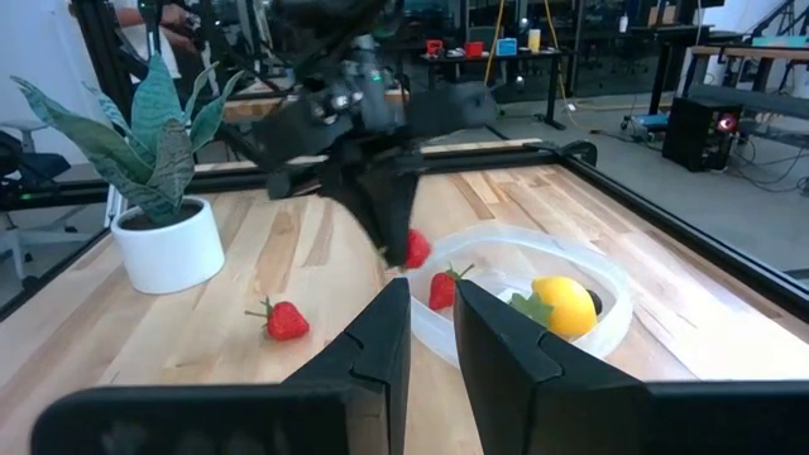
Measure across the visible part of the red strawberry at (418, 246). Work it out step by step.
Actual size ≈ 2.9 cm
Opposite edges: (417, 267), (420, 231)
Apparent size = √((420 - 417)² + (267 - 231)²) = 36 px
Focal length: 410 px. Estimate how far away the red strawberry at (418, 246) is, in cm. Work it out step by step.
Distance from the camera = focal length × actual size / apparent size = 410 × 2.9 / 36 = 33.0 cm
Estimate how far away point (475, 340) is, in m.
0.087
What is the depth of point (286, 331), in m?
0.347
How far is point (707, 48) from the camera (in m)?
3.055
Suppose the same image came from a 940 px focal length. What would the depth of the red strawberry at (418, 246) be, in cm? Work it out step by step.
Distance from the camera = focal length × actual size / apparent size = 940 × 2.9 / 36 = 75.7 cm
